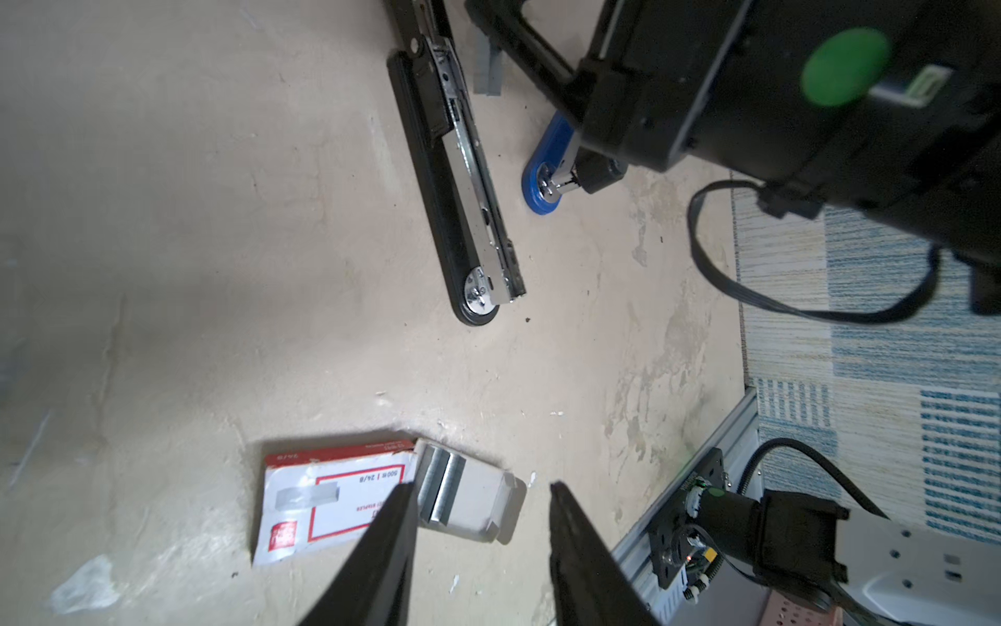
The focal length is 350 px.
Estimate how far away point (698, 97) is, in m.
0.083
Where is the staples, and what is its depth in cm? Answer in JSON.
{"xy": [441, 488], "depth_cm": 20.4}
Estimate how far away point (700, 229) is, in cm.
47.5
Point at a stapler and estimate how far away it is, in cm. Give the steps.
Pixel: (460, 179)
Edge pixels: (414, 169), (482, 149)
Apparent size = sqrt((482 - 414)^2 + (169 - 149)^2) = 71 px
Physical size ≈ 4.1 cm
Depth = focal length * physical size / apparent size = 350 * 4.1 / 71 = 20.2 cm
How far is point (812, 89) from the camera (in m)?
0.089
